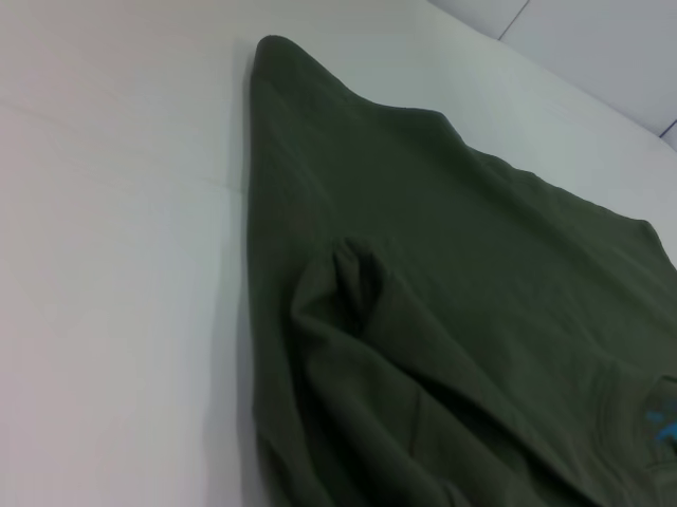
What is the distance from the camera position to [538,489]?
28.4 cm

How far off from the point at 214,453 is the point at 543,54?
879 mm

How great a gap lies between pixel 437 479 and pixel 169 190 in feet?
0.559

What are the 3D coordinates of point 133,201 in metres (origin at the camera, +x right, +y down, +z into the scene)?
(-0.085, -0.024, 0.278)

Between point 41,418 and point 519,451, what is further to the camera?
point 519,451

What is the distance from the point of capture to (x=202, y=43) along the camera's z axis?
0.417 metres

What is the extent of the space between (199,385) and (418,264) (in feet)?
0.564

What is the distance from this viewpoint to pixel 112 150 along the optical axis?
29.4 cm

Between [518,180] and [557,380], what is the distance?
0.231m

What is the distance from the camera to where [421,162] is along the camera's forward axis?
0.468 metres

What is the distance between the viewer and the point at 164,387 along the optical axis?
22.1 cm

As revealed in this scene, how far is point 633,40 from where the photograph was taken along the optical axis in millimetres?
949

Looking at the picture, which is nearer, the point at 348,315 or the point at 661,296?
the point at 348,315

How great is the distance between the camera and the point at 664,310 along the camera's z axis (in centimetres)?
52.9

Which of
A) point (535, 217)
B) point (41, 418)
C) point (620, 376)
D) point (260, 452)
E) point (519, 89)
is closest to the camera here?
point (41, 418)

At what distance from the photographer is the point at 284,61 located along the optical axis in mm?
431

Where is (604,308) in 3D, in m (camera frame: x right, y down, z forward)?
(0.194, 0.037, 0.463)

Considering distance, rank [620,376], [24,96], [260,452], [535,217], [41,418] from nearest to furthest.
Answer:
[41,418] → [260,452] → [24,96] → [620,376] → [535,217]

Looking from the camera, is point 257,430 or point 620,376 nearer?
point 257,430

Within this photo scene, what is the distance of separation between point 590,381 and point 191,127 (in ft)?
0.879

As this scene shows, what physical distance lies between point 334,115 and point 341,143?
0.030m

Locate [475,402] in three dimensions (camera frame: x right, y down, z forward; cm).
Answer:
(6.5, 6.6, 29.4)

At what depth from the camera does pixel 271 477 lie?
0.715 feet
